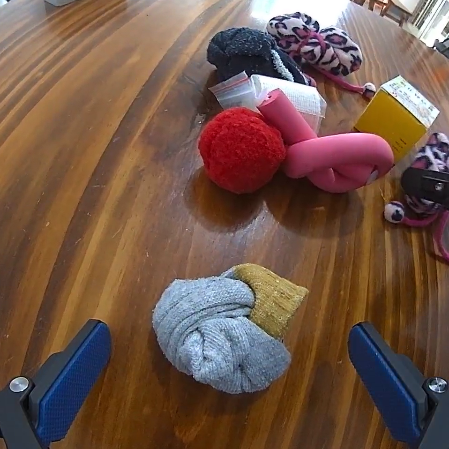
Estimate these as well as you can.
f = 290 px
**Question:** What does the red ball measure across?
**Answer:** Roughly 39 millimetres.

**Question:** What's the depth to the yellow carton?
**Answer:** Roughly 159 millimetres.

**Question:** What's the distance from my viewpoint to the red ball?
**Answer:** Roughly 120 millimetres.

**Question:** How far do you reckon the red ball at (242, 151) is from the yellow carton at (398, 113)?
**Answer:** Roughly 126 millimetres.

